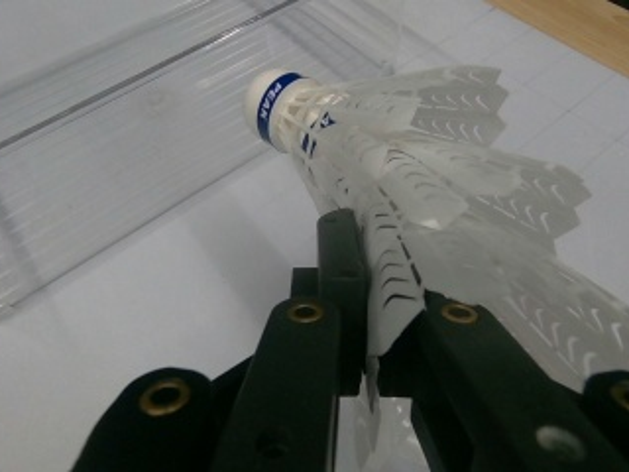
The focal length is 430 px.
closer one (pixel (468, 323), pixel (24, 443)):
pixel (468, 323)
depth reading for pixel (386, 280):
8.2 centimetres
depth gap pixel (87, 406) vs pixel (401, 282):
9.1 centimetres
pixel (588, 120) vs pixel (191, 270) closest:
pixel (191, 270)
